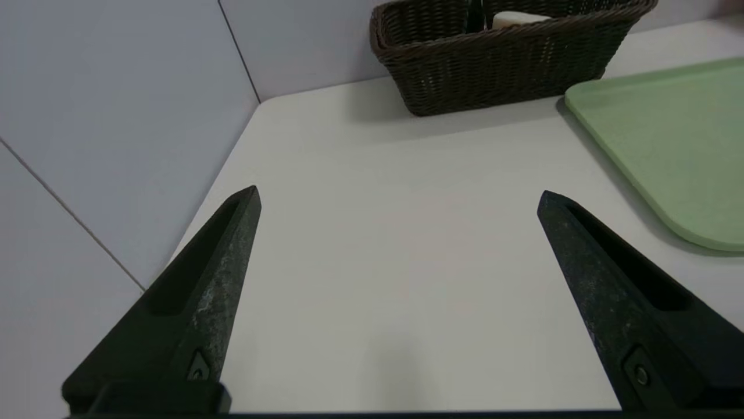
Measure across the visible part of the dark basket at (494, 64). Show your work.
True size ≈ 25.6 cm
Edge pixels: (377, 58), (611, 58)
Size in the image = 611 - 377 = 234 px
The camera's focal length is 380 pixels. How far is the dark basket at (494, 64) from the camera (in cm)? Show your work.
Distance = focal length * true size / size in the image = 380 * 25.6 / 234 = 41.6 cm
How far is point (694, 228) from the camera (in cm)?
26.9
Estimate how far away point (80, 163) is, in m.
0.289
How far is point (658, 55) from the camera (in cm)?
46.5
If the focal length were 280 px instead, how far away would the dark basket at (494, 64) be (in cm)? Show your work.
Distance = focal length * true size / size in the image = 280 * 25.6 / 234 = 30.6 cm
